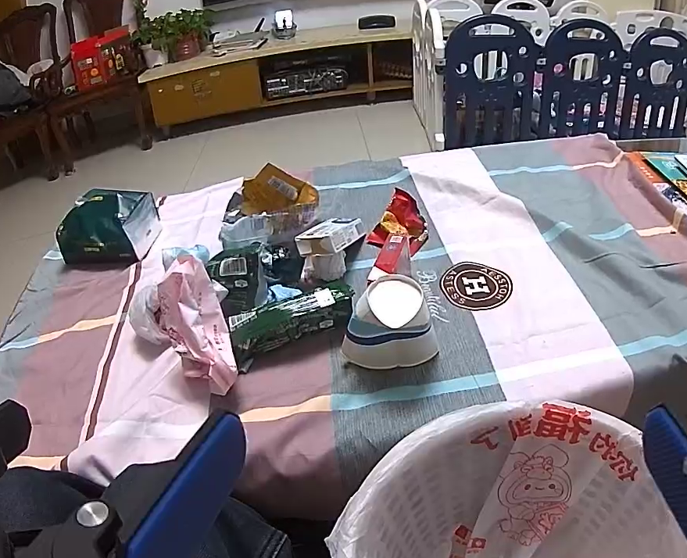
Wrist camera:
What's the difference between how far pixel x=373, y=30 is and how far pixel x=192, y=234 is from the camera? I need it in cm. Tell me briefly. Approximately 166 cm.
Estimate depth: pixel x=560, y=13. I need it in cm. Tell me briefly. About 210 cm from the camera.
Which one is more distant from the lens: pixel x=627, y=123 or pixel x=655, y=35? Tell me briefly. Pixel x=627, y=123 is further.
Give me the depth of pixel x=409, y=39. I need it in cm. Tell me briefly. It's about 232 cm away.
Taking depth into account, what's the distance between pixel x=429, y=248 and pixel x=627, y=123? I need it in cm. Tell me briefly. Looks like 164 cm.
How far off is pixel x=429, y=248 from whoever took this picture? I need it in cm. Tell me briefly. About 60 cm.
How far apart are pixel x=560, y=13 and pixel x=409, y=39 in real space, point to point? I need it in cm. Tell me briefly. The distance is about 83 cm.
